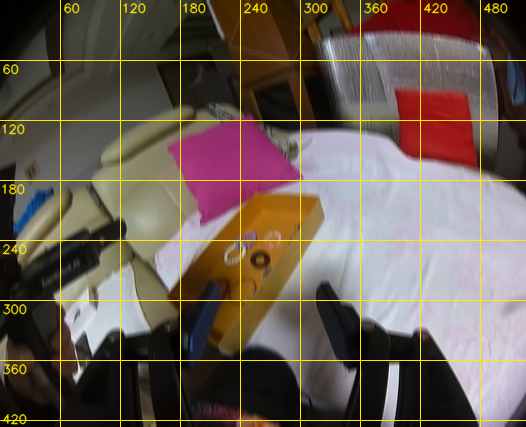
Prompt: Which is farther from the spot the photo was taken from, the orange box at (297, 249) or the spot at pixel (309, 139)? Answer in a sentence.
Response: In this photo, of the orange box at (297, 249) and the spot at pixel (309, 139), the more distant one is the spot at pixel (309, 139).

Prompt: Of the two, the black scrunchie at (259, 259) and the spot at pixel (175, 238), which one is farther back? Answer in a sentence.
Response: Given the black scrunchie at (259, 259) and the spot at pixel (175, 238), the farther one from the lens is the spot at pixel (175, 238).

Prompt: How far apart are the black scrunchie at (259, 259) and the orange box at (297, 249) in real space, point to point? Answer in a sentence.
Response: The distance from the black scrunchie at (259, 259) to the orange box at (297, 249) is 3.7 inches.

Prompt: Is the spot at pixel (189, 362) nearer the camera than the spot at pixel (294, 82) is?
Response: Yes

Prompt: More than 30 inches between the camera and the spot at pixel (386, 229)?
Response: No

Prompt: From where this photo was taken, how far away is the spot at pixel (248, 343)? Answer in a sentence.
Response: In this image, the depth of the spot at pixel (248, 343) is roughly 12.3 inches.

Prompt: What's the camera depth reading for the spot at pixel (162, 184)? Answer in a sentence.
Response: The camera is separated from the spot at pixel (162, 184) by 26.9 inches.

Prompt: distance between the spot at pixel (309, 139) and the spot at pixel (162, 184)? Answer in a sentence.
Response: From the spot at pixel (309, 139) to the spot at pixel (162, 184) it is 24.5 inches.

